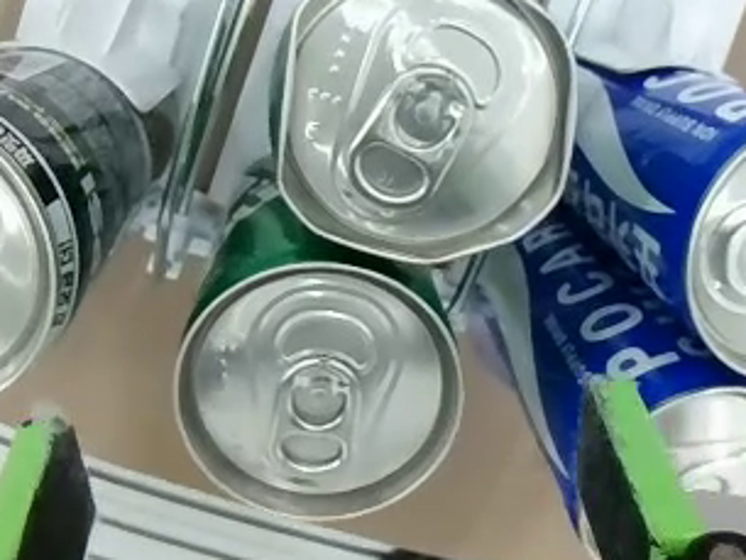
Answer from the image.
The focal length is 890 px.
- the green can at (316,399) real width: 5.0 cm
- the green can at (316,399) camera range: 15.1 cm
